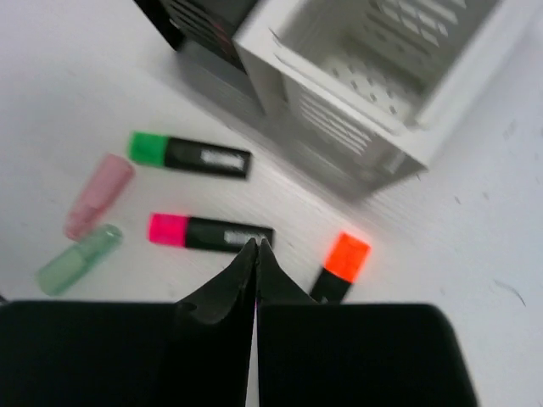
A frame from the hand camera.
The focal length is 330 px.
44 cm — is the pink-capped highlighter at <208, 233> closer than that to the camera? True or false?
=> true
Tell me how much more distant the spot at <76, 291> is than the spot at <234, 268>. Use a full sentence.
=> The distance from the camera to the spot at <76, 291> minus the distance to the spot at <234, 268> comes out to 19.2 cm.
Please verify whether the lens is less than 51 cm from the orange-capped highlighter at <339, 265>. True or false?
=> true
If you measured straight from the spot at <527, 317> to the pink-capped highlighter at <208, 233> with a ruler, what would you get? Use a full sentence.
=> The segment joining the spot at <527, 317> and the pink-capped highlighter at <208, 233> has a length of 26.0 cm.
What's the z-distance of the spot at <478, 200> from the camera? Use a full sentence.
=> The distance from the camera to the spot at <478, 200> is 26.3 cm.
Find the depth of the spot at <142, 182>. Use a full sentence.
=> The spot at <142, 182> lies at roughly 29.5 cm from the camera.
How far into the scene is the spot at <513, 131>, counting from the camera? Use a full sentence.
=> Relative to the camera, the spot at <513, 131> sits at a depth of 26.2 cm.
